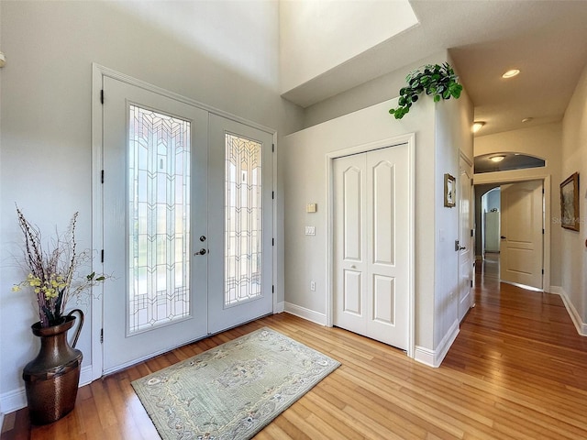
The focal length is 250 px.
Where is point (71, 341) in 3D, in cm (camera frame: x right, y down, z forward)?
(-173, 95, 194)

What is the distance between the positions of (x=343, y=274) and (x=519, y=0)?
9.23 feet

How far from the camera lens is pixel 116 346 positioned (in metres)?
2.16

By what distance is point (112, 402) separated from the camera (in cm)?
180

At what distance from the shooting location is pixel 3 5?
169 centimetres

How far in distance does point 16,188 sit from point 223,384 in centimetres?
208

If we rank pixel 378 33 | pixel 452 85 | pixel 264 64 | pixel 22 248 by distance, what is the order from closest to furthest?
pixel 22 248 < pixel 452 85 < pixel 378 33 < pixel 264 64

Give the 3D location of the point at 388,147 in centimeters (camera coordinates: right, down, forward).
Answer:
(97, -75, 255)

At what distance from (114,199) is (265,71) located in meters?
2.54

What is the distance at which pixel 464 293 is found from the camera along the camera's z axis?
3.36m

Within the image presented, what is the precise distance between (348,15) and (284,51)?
1.06 m

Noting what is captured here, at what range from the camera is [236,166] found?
3.02 m

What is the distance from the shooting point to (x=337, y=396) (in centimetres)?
185

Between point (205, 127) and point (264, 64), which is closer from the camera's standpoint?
point (205, 127)

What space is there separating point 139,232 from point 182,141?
995 millimetres

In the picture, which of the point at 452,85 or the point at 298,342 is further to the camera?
the point at 298,342

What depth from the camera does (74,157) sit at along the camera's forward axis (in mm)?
1961

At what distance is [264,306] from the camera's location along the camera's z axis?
3355 millimetres

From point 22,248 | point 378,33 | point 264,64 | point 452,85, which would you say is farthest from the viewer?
point 264,64

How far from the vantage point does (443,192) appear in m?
2.45

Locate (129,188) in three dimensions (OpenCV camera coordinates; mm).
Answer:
(-1461, -282, 2215)

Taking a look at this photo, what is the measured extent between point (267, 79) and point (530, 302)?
17.5 feet

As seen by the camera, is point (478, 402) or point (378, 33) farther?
point (378, 33)
